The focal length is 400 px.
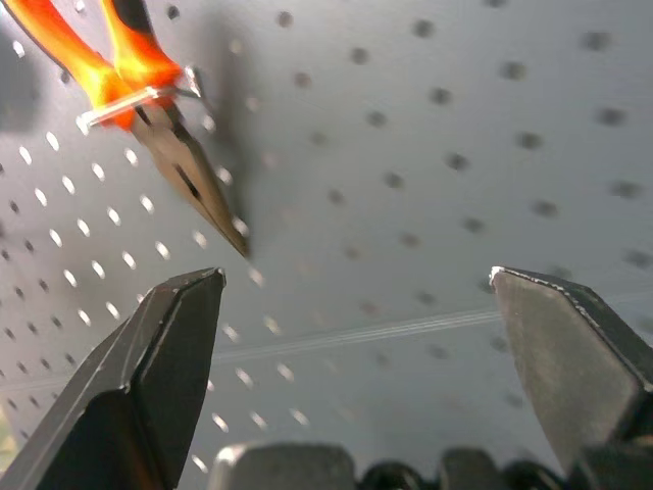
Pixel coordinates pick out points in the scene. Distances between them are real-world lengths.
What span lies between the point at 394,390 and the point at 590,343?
0.392 ft

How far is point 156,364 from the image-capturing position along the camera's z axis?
67mm

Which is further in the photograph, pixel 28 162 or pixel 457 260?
pixel 28 162

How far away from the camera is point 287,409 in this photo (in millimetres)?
201

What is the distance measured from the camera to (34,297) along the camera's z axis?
23.8 cm

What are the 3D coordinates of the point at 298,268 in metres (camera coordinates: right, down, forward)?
(-0.012, 0.010, 0.179)

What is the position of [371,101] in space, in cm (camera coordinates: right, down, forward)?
(1.7, -5.5, 15.1)

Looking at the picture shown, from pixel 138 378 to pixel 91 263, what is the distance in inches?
7.15

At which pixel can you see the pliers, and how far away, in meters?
[143,97], 0.148 meters

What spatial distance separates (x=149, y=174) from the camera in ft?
0.622

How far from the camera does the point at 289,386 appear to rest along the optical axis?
0.197 meters

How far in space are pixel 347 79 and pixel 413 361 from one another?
0.118 m

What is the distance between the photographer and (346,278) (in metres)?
0.173

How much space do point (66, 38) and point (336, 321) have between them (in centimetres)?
15.5

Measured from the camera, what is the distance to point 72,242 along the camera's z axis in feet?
0.707

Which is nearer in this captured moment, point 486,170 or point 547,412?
point 547,412

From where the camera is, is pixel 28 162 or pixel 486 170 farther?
pixel 28 162

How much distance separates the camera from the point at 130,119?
15.6 centimetres
